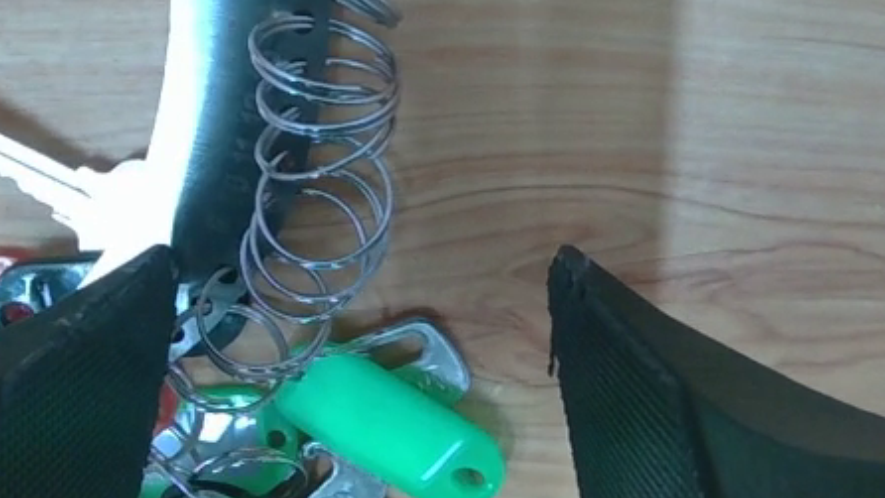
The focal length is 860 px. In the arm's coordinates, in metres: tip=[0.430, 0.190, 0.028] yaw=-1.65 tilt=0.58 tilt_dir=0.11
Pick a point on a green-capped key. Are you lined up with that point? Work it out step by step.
Green-capped key: at (352, 405)
Where the gripper would land: (365, 254)
Offset right in the picture ≈ -0.001 m
Offset up in the picture ≈ -0.027 m
Picture right, in the arm's axes = (cos(yaw), sin(yaw)) = (cos(-1.65), sin(-1.65)) = (-0.079, -0.997)
Picture up, in the arm's axes = (-sin(yaw), cos(yaw)) = (0.997, -0.079)
Move = offset right × picture right + offset up × picture up = -0.001 × (-0.079, -0.997) + (-0.027) × (0.997, -0.079) = (-0.027, 0.003) m
Target = tip + move = (0.430, 0.190) + (-0.027, 0.003) = (0.403, 0.193) m
Distance to move = √((-0.027)² + 0.003²) = 0.027 m
Lined up (within 0.02 m)? 0.027 ≥ 0.02, so no
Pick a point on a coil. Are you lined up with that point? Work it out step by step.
Coil: at (330, 114)
Where the gripper would land: (365, 254)
Offset right in the picture ≈ -0.005 m
Offset up in the picture ≈ 0.026 m
Picture right, in the arm's axes = (cos(yaw), sin(yaw)) = (cos(-1.65), sin(-1.65)) = (-0.079, -0.997)
Picture up, in the arm's axes = (-sin(yaw), cos(yaw)) = (0.997, -0.079)
Move = offset right × picture right + offset up × picture up = -0.005 × (-0.079, -0.997) + 0.026 × (0.997, -0.079) = (0.026, 0.003) m
Target = tip + move = (0.430, 0.190) + (0.026, 0.003) = (0.456, 0.193) m
Distance to move = √(0.026² + 0.003²) = 0.026 m
Lined up (within 0.02 m)? 0.026 ≥ 0.02, so no
